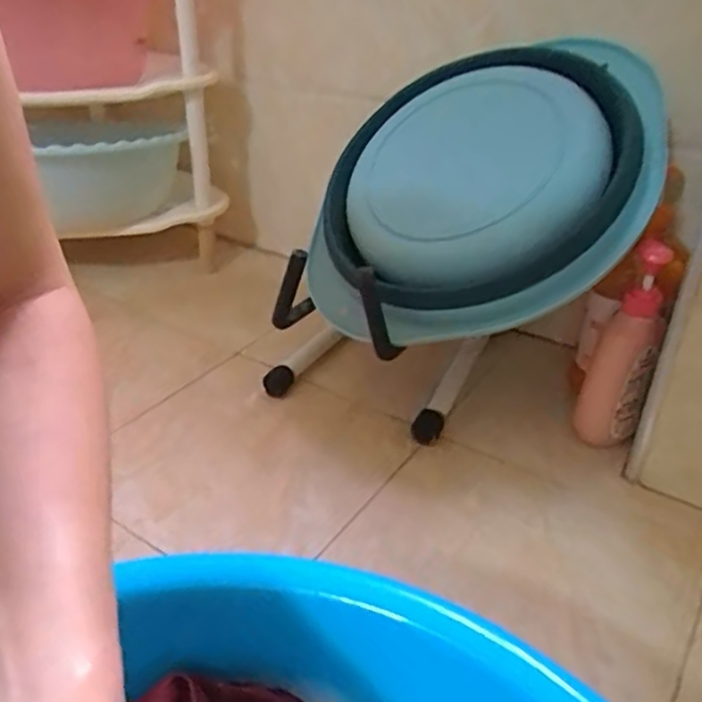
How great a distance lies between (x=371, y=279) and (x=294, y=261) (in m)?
0.08

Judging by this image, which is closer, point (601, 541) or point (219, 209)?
point (601, 541)

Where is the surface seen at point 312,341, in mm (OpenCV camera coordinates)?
(-53, -13, 922)

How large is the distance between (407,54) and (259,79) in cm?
31.1

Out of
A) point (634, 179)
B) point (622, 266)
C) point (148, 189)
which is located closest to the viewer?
point (634, 179)

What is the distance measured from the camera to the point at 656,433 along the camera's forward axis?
678 millimetres

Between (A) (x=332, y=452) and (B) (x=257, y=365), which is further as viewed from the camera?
(B) (x=257, y=365)

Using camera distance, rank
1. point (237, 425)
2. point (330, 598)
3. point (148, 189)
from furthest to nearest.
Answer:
point (148, 189), point (237, 425), point (330, 598)

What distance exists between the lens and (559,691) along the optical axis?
32.9cm

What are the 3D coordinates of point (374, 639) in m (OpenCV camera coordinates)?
(0.013, 0.160, 0.376)

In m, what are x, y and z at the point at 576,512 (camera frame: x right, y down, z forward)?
(0.223, 0.160, 0.670)

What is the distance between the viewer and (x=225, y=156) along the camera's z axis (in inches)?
44.61

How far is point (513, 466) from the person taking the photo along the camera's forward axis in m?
0.74

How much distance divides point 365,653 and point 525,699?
9.1 cm

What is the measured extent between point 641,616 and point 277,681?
33.8 centimetres

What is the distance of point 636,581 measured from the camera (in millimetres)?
594

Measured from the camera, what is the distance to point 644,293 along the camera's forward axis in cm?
67.5

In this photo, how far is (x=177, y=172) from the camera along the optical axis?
1091mm

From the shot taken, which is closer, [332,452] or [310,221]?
[332,452]

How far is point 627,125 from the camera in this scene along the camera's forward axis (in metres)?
0.62

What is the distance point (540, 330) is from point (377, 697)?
26.55 inches

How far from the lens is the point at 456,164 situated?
749 mm

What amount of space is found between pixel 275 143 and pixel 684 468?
766mm
